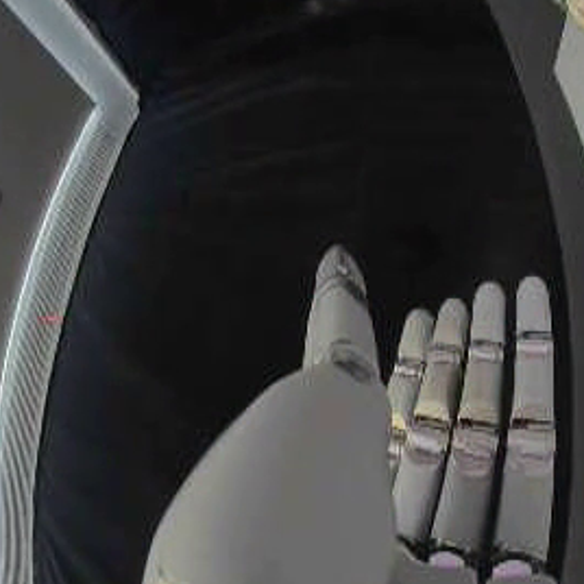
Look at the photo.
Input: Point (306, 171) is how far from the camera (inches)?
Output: around 31.2 inches
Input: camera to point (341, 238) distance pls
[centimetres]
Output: around 66.8 centimetres
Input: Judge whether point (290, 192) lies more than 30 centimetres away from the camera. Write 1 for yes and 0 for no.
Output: 1
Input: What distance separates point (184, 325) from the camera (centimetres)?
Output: around 76.5 centimetres
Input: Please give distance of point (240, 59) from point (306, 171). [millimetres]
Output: around 815 millimetres
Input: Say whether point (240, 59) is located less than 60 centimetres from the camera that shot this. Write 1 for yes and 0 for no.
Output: 0
